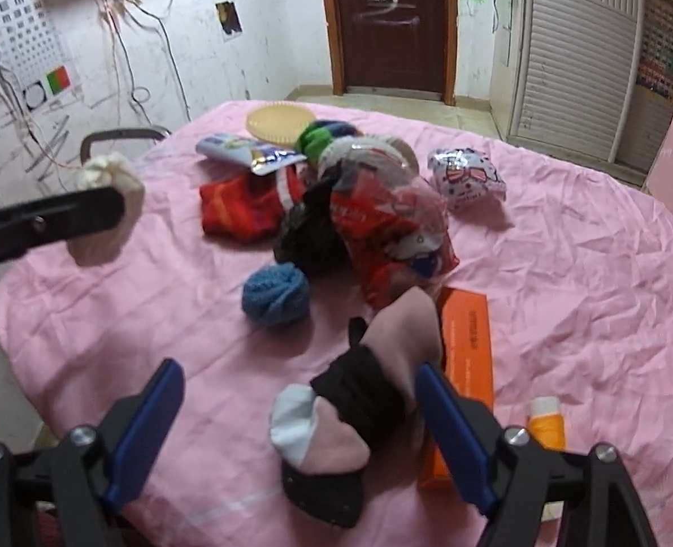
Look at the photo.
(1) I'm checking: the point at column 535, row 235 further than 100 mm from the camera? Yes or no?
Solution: Yes
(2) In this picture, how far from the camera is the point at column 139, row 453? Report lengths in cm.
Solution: 6.9 cm
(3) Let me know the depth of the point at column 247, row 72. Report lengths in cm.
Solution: 169.2 cm
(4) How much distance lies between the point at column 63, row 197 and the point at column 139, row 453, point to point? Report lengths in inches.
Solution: 3.9 in
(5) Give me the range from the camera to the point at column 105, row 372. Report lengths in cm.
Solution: 15.4 cm
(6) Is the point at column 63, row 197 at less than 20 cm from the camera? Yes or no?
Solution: Yes
